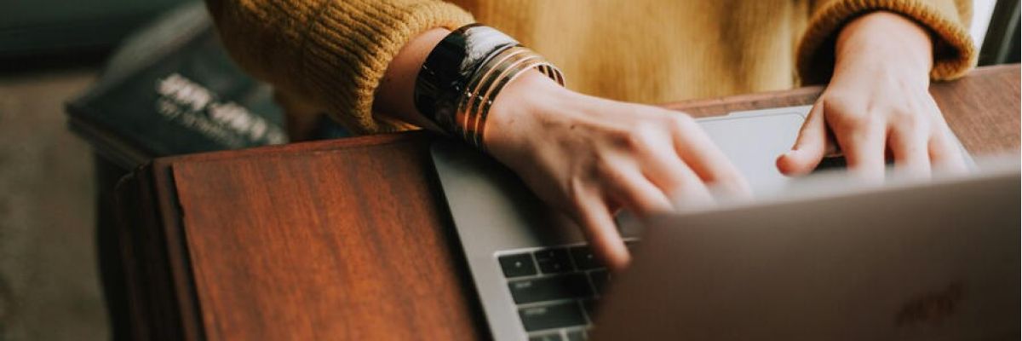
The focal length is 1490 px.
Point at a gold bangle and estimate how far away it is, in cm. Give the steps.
Position in the image: (492, 88)
Endpoints: (456, 126), (535, 52)
Size in pixels = sqrt((535 - 456)^2 + (126 - 52)^2) = 108 px
Real size: about 5.4 cm
Depth = focal length * real size / size in pixels = 1490 * 5.4 / 108 = 74.5 cm
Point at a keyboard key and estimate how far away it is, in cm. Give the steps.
Position in the image: (550, 288)
Endpoints: (511, 291), (588, 285)
Size in pixels = sqrt((588 - 511)^2 + (291 - 285)^2) = 77 px
Real size: about 3.5 cm
Depth = focal length * real size / size in pixels = 1490 * 3.5 / 77 = 67.7 cm
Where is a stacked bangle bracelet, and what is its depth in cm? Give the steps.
Position in the image: (472, 79)
Endpoints: (422, 113), (520, 45)
Size in pixels = sqrt((520 - 422)^2 + (113 - 45)^2) = 119 px
Real size: about 6.1 cm
Depth = focal length * real size / size in pixels = 1490 * 6.1 / 119 = 76.4 cm
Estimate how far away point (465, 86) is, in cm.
75.1
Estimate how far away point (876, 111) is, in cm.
75.4
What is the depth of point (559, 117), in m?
0.737
